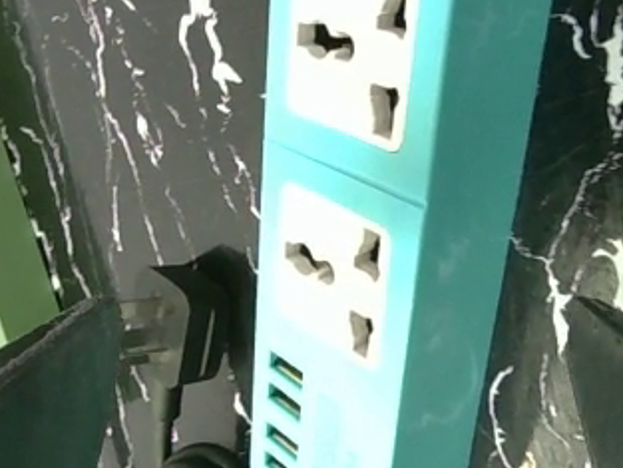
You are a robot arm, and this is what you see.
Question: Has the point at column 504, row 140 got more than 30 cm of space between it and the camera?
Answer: Nope.

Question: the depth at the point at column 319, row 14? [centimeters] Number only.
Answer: 15.3

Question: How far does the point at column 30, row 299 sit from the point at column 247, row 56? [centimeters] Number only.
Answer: 20.5

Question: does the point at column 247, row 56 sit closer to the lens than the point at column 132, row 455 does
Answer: Yep.

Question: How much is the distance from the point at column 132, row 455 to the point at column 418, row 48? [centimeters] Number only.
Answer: 27.5

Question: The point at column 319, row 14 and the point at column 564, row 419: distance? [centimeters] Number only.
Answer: 10.1

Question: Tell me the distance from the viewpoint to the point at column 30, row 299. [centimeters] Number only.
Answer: 37.4

